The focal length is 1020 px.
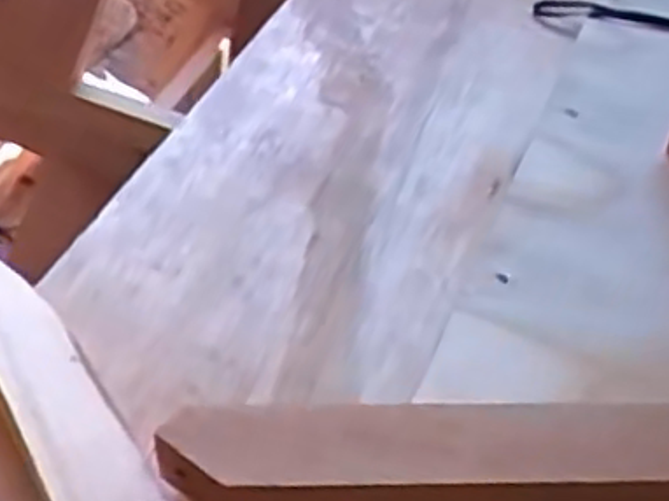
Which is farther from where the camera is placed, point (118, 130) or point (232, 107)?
point (118, 130)

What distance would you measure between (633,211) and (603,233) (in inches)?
1.15

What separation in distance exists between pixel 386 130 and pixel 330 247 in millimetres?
114

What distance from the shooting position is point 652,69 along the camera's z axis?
2.543 feet

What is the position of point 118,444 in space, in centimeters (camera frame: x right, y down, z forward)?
(-10.3, 9.2, 48.9)

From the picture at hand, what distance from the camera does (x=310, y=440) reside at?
0.480 metres

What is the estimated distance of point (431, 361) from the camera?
1.872ft

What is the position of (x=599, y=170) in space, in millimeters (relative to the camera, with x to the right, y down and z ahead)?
(179, -54, 682)

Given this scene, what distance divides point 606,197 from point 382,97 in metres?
0.182

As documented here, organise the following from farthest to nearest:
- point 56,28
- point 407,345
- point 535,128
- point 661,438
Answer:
point 56,28 > point 535,128 > point 407,345 > point 661,438

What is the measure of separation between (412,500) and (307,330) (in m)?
0.147

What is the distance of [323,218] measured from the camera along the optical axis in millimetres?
657

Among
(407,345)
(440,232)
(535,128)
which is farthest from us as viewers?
(535,128)

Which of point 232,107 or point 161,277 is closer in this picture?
point 161,277

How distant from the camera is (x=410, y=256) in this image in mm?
628

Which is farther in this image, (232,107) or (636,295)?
(232,107)

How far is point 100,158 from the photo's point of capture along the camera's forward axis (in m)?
1.293

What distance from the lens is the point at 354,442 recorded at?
48.2cm

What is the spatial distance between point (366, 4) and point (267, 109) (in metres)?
0.152

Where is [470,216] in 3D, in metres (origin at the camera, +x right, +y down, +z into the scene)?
(0.087, -0.022, 0.650)

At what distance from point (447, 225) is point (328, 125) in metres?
0.125

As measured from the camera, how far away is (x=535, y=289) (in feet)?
1.997

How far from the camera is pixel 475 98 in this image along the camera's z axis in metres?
0.744
